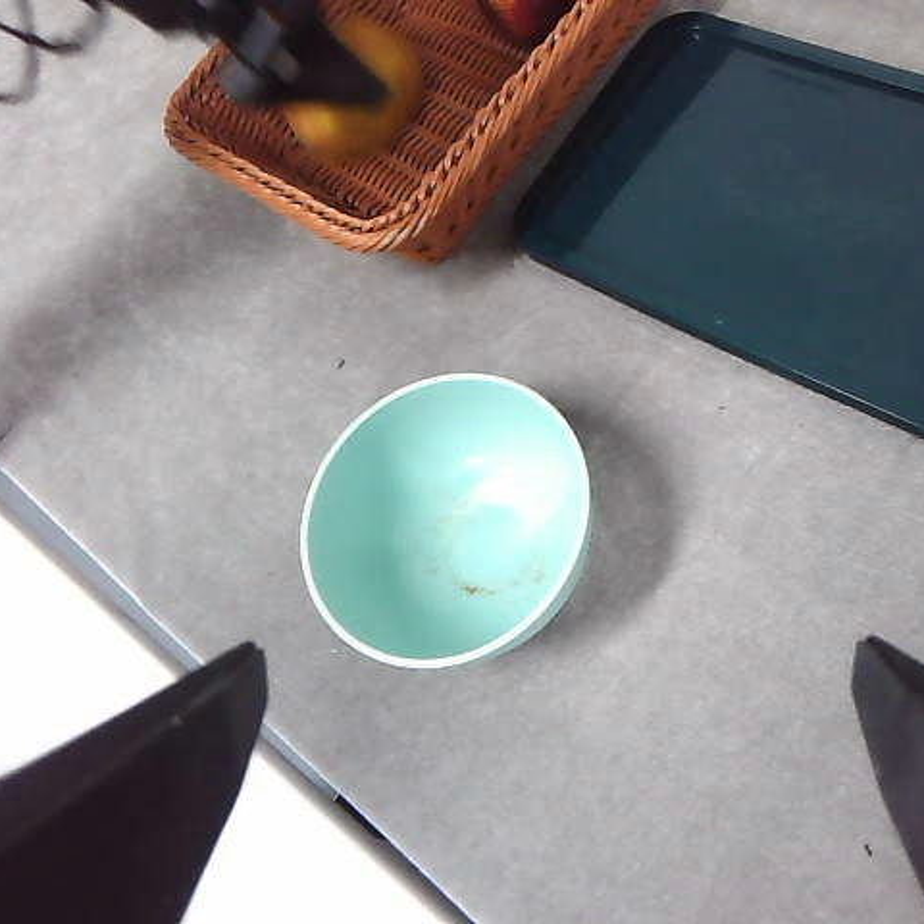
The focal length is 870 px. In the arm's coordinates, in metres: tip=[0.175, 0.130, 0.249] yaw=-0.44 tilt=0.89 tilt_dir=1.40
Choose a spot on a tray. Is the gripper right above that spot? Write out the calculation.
Tray: at (853, 230)
Where the gripper would land: (750, 813)
Error right in the image: about 0.071 m
Error up in the image: about 0.242 m
Image right, in the arm's axes = (cos(yaw), sin(yaw)) = (cos(-0.44), sin(-0.44)) = (0.905, -0.426)
Image up, in the arm's axes = (-sin(yaw), cos(yaw)) = (0.426, 0.905)
Move = error right * image right + error up * image up = 0.071 * (0.905, -0.426) + 0.242 * (0.426, 0.905) = (0.167, 0.189) m
Goal = tip + move = (0.175, 0.130) + (0.167, 0.189) = (0.342, 0.319) m
Distance to move = sqrt(0.167^2 + 0.189^2) = 0.252 m
Lined up (within 0.02 m)? 0.252 >= 0.02, so no
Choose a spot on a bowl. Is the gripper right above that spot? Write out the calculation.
Bowl: at (443, 520)
Where the gripper would land: (750, 813)
Error right in the image: about -0.125 m
Error up in the image: about 0.126 m
Image right, in the arm's axes = (cos(yaw), sin(yaw)) = (cos(-0.44), sin(-0.44)) = (0.905, -0.426)
Image up, in the arm's axes = (-sin(yaw), cos(yaw)) = (0.426, 0.905)
Move = error right * image right + error up * image up = -0.125 * (0.905, -0.426) + 0.126 * (0.426, 0.905) = (-0.059, 0.167) m
Goal = tip + move = (0.175, 0.130) + (-0.059, 0.167) = (0.116, 0.297) m
Distance to move = sqrt((-0.059)^2 + 0.167^2) = 0.177 m
Lined up (within 0.02 m)? 0.177 >= 0.02, so no
